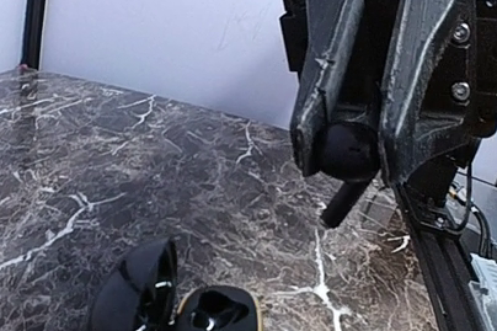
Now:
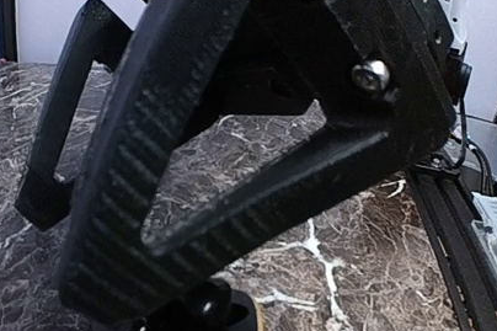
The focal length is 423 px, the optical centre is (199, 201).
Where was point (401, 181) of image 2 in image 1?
[406, 237]
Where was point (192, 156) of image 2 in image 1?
[211, 192]
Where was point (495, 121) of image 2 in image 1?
[496, 184]
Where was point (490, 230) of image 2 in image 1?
[485, 292]
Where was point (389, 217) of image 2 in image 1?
[393, 271]
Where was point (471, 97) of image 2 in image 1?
[479, 160]
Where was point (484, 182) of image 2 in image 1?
[482, 245]
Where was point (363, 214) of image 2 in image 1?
[370, 266]
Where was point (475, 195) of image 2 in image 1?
[474, 256]
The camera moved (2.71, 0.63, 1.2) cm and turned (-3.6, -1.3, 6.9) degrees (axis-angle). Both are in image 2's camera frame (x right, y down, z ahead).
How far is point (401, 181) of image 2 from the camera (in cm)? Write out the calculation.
Match in image 1: (406, 237)
Lens distortion: too large to triangulate
Depth ~ 42.7 cm
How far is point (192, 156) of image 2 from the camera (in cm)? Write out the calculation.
Match in image 1: (211, 192)
Lens distortion: small
Without the rotation = (211, 192) rotated by (3.6, 1.3, -6.9) degrees = (218, 163)
Shift in x = 218 - 192 = 26 px
Pixels from centre = 218 - 199 = 19 px
Depth = (focal length * move right - pixels from centre * move ahead) / shift = (423 * 2.71 - 19 * 1.2) / 26 = (1146.33 - 22.8) / 26 = 1123.53 / 26 = 43.2 cm
